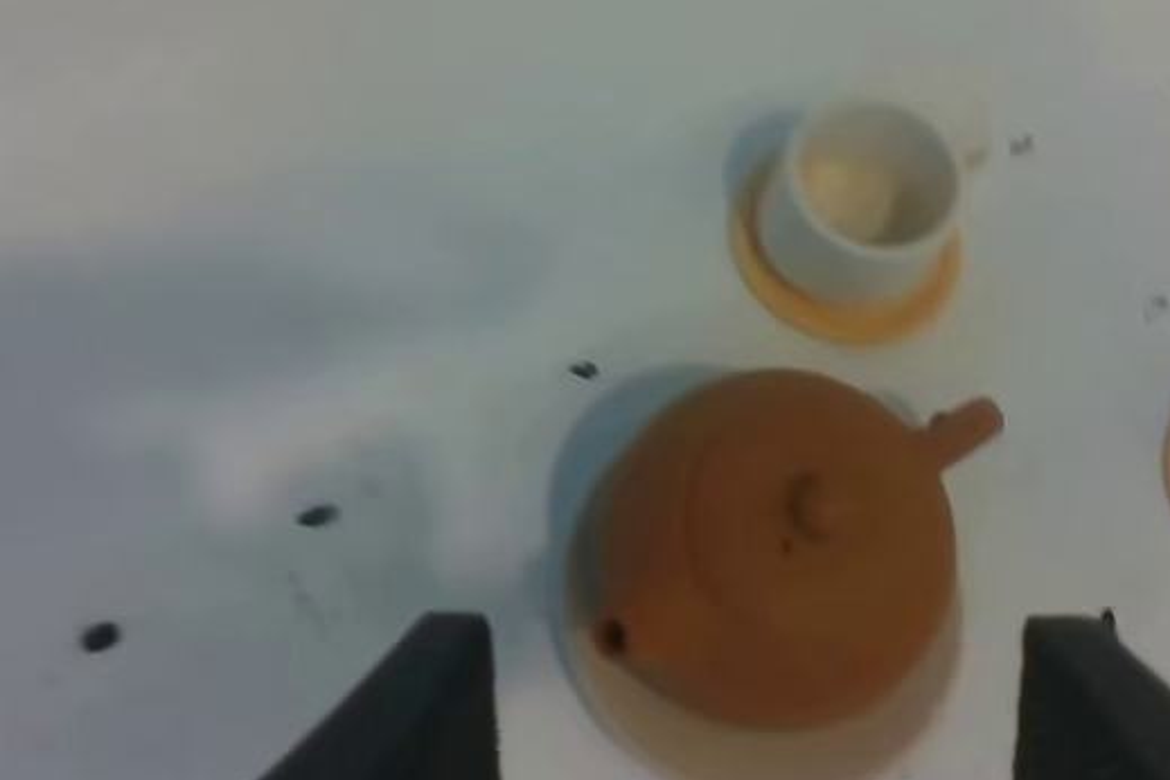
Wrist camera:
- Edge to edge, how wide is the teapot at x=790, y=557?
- 8.2 cm.
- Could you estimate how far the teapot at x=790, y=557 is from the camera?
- 30.2 cm.
